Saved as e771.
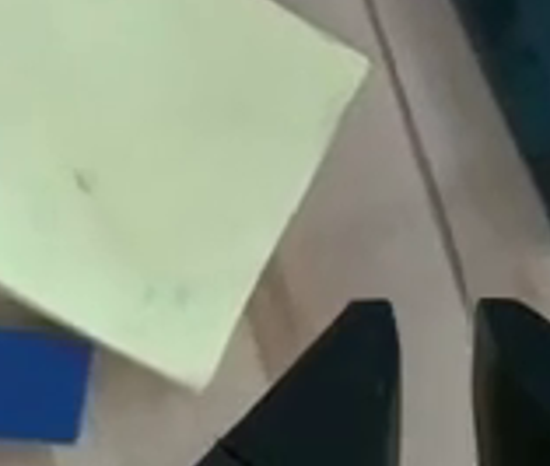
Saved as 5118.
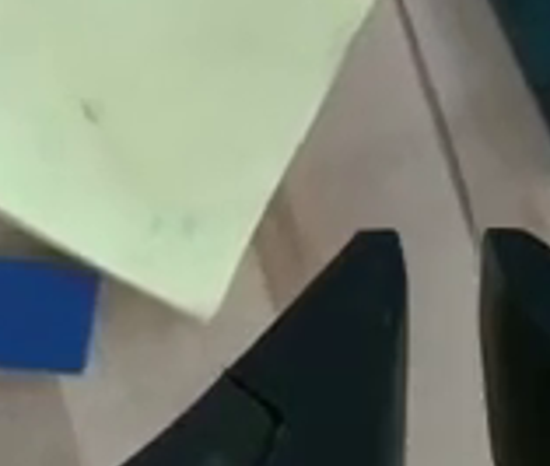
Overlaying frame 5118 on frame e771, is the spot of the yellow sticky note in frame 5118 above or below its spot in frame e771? Above
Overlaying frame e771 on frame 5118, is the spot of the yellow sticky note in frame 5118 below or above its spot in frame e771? Above
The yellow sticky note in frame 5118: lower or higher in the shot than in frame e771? Higher
